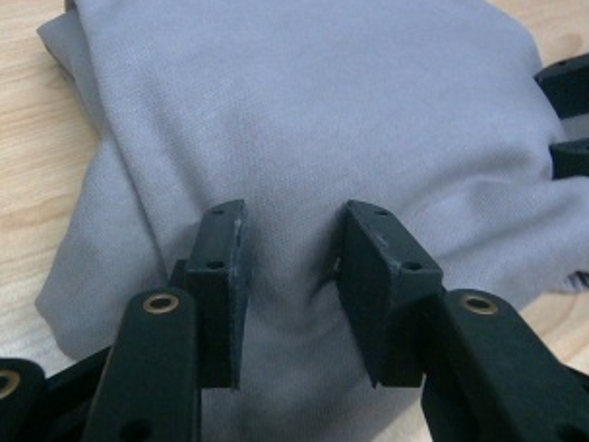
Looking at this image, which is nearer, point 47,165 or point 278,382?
point 278,382

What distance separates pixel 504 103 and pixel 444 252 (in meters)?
0.067

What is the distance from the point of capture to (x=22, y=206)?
0.122 metres

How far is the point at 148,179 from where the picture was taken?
3.91 inches

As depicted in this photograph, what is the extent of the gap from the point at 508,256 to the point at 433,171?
0.029 metres

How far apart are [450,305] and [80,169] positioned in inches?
4.73

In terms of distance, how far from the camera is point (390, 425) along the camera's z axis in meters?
0.097

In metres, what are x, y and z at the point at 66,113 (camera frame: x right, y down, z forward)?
(-0.084, -0.040, 0.147)

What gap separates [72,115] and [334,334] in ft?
0.398

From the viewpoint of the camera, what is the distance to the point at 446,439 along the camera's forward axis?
0.218 ft

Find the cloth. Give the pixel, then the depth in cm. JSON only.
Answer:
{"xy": [310, 109], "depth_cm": 11.8}

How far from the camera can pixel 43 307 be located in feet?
0.325

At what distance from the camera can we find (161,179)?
0.329 feet

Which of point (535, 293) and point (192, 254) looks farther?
point (535, 293)

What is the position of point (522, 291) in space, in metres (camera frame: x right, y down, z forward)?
(0.059, 0.019, 0.115)

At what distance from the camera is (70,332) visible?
8.7 centimetres

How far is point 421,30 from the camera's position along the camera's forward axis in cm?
17.1

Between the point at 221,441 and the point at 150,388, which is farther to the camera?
the point at 221,441
